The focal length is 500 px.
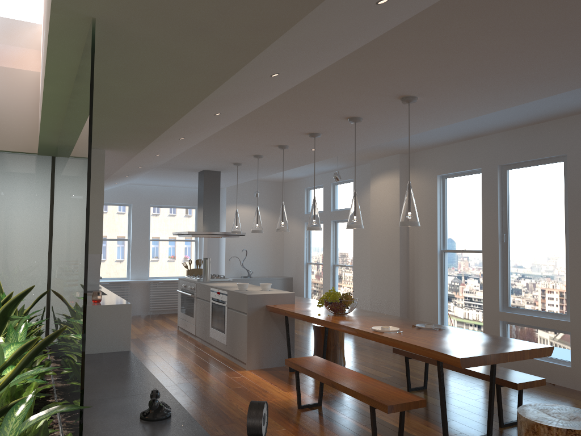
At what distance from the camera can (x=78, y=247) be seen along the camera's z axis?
2198 mm

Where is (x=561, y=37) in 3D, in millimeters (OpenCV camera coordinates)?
(1477, -980, 2738)

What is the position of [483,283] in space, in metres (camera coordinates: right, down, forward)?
(2.28, 0.78, 5.96)

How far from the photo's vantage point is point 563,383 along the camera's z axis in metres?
5.03

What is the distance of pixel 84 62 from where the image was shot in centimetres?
221

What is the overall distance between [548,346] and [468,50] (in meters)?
2.07

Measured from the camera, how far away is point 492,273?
584 centimetres

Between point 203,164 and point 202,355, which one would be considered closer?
point 202,355

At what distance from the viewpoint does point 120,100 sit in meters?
3.12

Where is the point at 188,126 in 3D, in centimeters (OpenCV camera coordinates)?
(-82, -74, 406)

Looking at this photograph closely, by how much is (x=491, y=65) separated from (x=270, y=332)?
12.2 feet

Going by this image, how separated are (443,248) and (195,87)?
476 cm

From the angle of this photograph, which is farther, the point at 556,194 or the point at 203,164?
the point at 203,164

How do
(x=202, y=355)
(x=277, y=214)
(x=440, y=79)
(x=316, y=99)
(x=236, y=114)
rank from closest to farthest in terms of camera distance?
(x=440, y=79), (x=316, y=99), (x=236, y=114), (x=202, y=355), (x=277, y=214)

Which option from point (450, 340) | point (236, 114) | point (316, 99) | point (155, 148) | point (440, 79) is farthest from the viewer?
point (155, 148)

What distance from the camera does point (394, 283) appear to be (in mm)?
7219

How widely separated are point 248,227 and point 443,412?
23.7 ft

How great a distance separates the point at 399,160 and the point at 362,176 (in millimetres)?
1098

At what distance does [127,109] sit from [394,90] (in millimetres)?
1887

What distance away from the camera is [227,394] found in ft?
15.3

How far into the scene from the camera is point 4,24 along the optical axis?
16.7 feet

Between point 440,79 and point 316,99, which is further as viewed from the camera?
point 316,99

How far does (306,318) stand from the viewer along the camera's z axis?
490 cm
